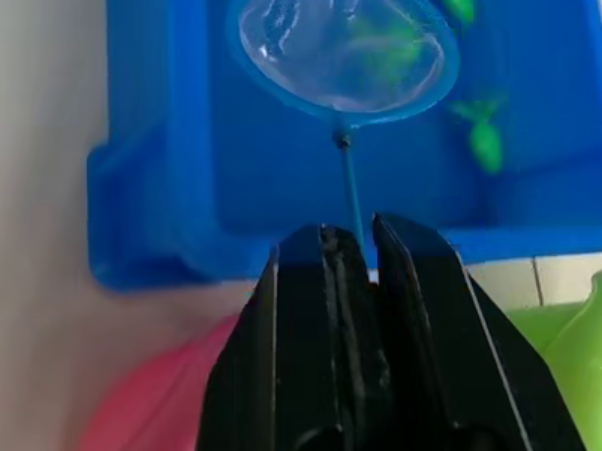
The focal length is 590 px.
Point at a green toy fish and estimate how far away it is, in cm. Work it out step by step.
Pixel: (478, 113)
Edge pixels: (477, 101), (477, 161)
Apparent size = 161 − 101 = 60 px
Actual size ≈ 2.8 cm
Distance = focal length × actual size / apparent size = 590 × 2.8 / 60 = 27.5 cm
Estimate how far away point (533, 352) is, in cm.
6.4
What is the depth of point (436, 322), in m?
0.06
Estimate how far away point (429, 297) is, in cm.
6.7
